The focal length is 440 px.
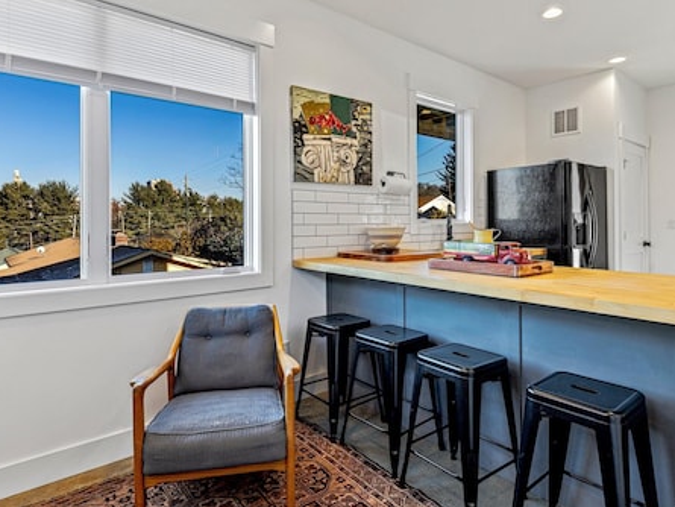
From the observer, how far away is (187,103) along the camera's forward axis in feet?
8.54

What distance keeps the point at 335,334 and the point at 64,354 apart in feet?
4.59

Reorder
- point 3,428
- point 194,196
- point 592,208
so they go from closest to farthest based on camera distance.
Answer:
point 3,428
point 194,196
point 592,208

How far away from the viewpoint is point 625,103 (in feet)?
14.8

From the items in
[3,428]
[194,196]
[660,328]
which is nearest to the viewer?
[660,328]

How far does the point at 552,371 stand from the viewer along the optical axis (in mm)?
1892

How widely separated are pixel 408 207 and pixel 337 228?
2.72ft

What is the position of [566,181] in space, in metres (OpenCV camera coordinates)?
(2.07, -0.66, 3.87)

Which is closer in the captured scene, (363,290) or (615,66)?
(363,290)

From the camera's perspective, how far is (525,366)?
6.53 ft

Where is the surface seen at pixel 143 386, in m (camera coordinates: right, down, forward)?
(-0.79, 0.54, 1.83)

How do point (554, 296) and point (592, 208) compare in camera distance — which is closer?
point (554, 296)

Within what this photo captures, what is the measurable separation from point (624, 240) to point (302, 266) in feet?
12.1

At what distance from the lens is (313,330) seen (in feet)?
9.08

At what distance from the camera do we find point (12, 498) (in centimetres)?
209

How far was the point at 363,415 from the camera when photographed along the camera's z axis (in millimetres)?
2884

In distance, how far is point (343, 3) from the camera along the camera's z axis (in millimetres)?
3064

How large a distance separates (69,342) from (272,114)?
1754 millimetres

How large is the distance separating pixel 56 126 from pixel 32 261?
2.26ft

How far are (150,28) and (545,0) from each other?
2656 mm

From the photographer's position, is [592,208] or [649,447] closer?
[649,447]

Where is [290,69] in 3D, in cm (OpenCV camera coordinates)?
(-32, -127, 295)

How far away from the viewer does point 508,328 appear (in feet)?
6.71
